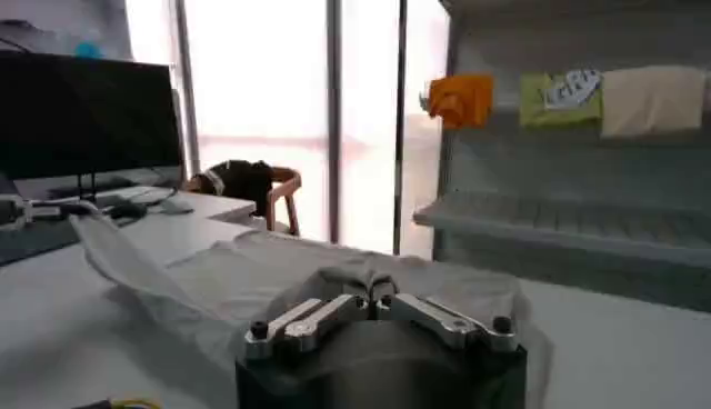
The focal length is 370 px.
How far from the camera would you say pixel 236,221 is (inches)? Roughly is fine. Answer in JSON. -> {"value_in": 41}
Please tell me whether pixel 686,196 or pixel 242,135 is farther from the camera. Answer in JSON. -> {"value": "pixel 242,135"}
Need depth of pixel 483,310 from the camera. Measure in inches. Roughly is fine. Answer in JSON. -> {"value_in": 19}
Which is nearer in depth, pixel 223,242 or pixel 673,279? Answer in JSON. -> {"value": "pixel 223,242"}
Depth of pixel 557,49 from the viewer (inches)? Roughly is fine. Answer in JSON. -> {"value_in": 50}
